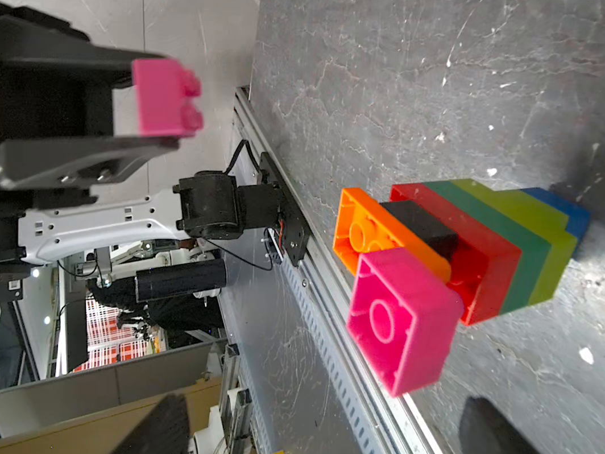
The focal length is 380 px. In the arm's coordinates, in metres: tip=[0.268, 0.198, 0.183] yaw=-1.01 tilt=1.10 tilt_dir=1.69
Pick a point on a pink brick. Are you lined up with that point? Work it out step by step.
Pink brick: pixel (404, 309)
Spot straight below the gripper: (332, 413)
Error right in the image: about -0.017 m, after correcting for the viewing angle (in raw pixels, the point is right of the landing spot)
Error up in the image: about 0.013 m
Image right, in the arm's axes = (cos(yaw), sin(yaw)) = (cos(-1.01), sin(-1.01)) = (0.532, -0.847)
Image up, in the arm's axes = (-sin(yaw), cos(yaw)) = (0.847, 0.532)
Move = error right * image right + error up * image up = -0.017 * (0.532, -0.847) + 0.013 * (0.847, 0.532) = (0.002, 0.021) m
Target = tip + move = (0.268, 0.198) + (0.002, 0.021) = (0.270, 0.219) m
Length of the move = sqrt(0.002^2 + 0.021^2) = 0.021 m
Lined up (within 0.02 m)? 0.021 >= 0.02, so no
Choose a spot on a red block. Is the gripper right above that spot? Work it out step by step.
Red block: pixel (484, 259)
Spot straight below the gripper: (332, 413)
Error right in the image: about -0.023 m, after correcting for the viewing angle (in raw pixels, the point is right of the landing spot)
Error up in the image: about 0.023 m
Image right, in the arm's axes = (cos(yaw), sin(yaw)) = (cos(-1.01), sin(-1.01)) = (0.532, -0.847)
Image up, in the arm's axes = (-sin(yaw), cos(yaw)) = (0.847, 0.532)
Move = error right * image right + error up * image up = -0.023 * (0.532, -0.847) + 0.023 * (0.847, 0.532) = (0.007, 0.032) m
Target = tip + move = (0.268, 0.198) + (0.007, 0.032) = (0.275, 0.230) m
Length of the move = sqrt(0.007^2 + 0.032^2) = 0.033 m
Lined up (within 0.02 m)? 0.033 >= 0.02, so no
